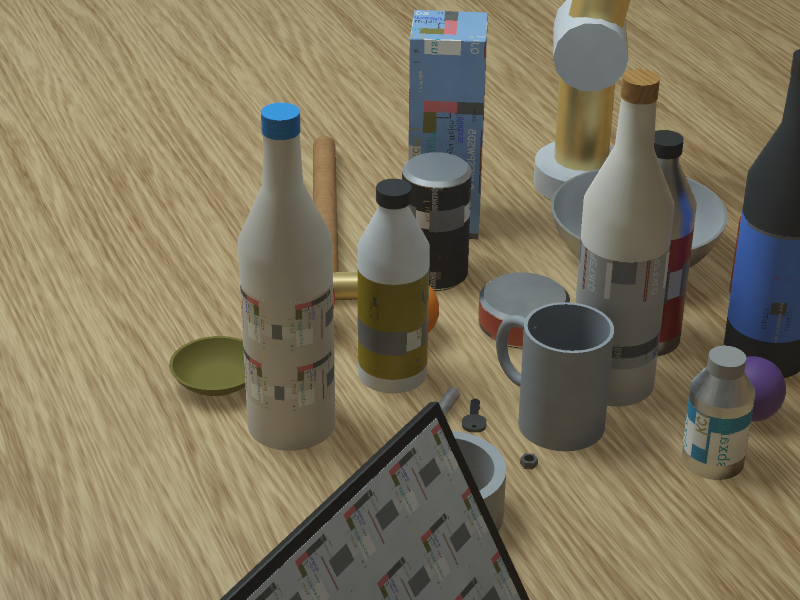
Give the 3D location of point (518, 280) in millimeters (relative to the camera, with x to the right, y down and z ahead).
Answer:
(112, -18, 1555)

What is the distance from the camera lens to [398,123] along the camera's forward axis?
1.899 metres

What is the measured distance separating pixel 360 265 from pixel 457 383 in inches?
5.92

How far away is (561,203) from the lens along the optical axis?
1.658 metres

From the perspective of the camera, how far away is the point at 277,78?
6.550 feet

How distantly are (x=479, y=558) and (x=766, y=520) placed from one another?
0.952 feet

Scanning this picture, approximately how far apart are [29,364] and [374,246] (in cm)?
34.8

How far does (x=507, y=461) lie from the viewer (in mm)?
1383

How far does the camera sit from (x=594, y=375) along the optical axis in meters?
1.359

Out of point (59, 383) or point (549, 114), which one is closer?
point (59, 383)

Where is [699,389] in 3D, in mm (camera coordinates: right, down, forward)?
(244, 73, 1335)

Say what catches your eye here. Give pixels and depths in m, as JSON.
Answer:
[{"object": "bottle", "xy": [393, 294], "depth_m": 1.404}, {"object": "can", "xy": [442, 213], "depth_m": 1.550}]

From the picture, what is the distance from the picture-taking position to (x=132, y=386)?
146.8 cm

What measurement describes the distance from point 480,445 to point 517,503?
0.194ft

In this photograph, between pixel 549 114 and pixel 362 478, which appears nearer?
pixel 362 478

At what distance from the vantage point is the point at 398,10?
217.1 centimetres

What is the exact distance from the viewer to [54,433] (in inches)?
55.51

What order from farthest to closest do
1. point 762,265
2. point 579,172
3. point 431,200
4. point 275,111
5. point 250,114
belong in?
point 250,114 > point 579,172 > point 431,200 > point 762,265 > point 275,111
